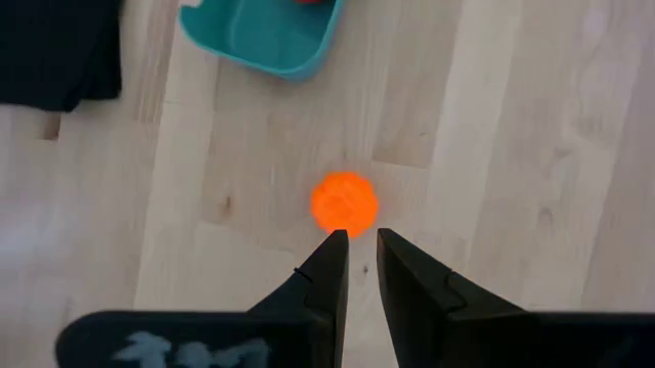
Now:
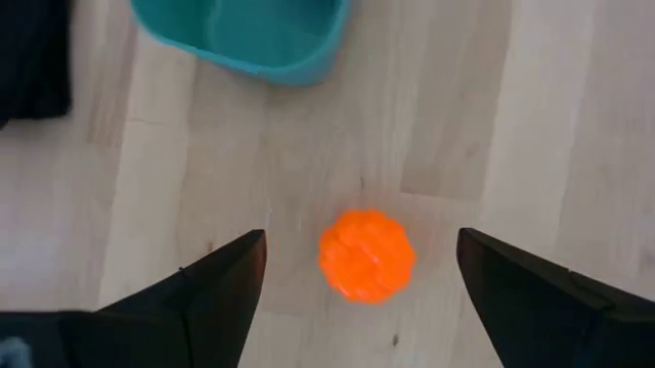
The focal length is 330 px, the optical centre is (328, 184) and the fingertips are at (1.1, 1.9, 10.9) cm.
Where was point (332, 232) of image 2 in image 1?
[320, 187]
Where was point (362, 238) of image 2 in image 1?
[342, 191]
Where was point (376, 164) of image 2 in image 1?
[354, 140]
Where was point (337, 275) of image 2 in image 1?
[323, 216]
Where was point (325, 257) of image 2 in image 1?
[315, 204]
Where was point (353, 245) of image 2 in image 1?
[335, 195]
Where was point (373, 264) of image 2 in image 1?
[349, 209]
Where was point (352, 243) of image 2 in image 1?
[335, 194]
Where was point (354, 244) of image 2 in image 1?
[336, 195]
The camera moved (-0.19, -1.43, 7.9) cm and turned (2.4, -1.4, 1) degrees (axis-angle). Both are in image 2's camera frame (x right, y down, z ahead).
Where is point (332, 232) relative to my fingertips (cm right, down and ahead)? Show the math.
In image 1: (320, 187)
Lens distortion: small
Without the rotation = (320, 187) rotated by (-2.4, 1.4, -1) degrees = (328, 201)
Shift in y = 201 - 232 = -31 px
Pixels from centre = 201 - 184 = 17 px
Depth = (focal length * move down - pixels from centre * move ahead) / shift = (330 * (-1.43) - 17 * 7.9) / (-31) = (-471.9 - 134.3) / (-31) = -606.2 / (-31) = 19.6 cm
Right of the camera = (x - centre x) * depth / focal length = (332 - 328) * 19.6 / 330 = 0.2 cm
Down from the camera = (y - centre y) * depth / focal length = (232 - 184) * 19.6 / 330 = 2.9 cm
Offset = (right, down, depth) - fingertips = (0.2, 2.9, 19.6) - (1.1, 1.9, 10.9) = (-0.9, 1.0, 8.7) cm
Is that point where the fingertips would close? no
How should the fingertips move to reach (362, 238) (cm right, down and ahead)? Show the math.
In image 1: (342, 191)
Lens distortion: small
Without the rotation = (342, 191) rotated by (-2.4, 1.4, -1) degrees = (350, 205)
Shift in y = 205 - 238 = -33 px
Pixels from centre = 205 - 184 = 21 px
Depth = (focal length * move down - pixels from centre * move ahead) / shift = (330 * (-1.43) - 21 * 7.9) / (-33) = (-471.9 - 165.9) / (-33) = -637.8 / (-33) = 19.3 cm
Right of the camera = (x - centre x) * depth / focal length = (362 - 328) * 19.3 / 330 = 2.0 cm
Down from the camera = (y - centre y) * depth / focal length = (238 - 184) * 19.3 / 330 = 3.2 cm
Offset = (right, down, depth) - fingertips = (2.0, 3.2, 19.3) - (1.1, 1.9, 10.9) = (0.9, 1.3, 8.4) cm
Is that point where the fingertips would close? no
